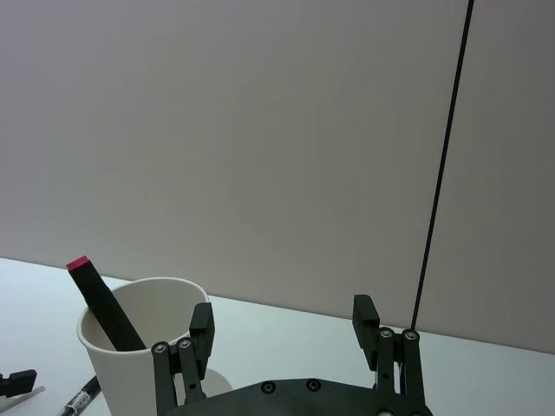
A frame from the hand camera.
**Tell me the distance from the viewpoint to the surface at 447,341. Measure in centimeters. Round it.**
It's roughly 38 cm from the lens.

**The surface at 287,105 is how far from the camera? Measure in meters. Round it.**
0.35 m, roughly.

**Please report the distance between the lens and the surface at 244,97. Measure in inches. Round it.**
Around 14 in.

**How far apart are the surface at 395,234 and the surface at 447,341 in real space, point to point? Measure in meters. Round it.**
Roughly 0.14 m.

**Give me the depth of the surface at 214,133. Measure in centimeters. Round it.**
About 38 cm from the camera.

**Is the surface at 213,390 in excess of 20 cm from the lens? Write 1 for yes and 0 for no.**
1

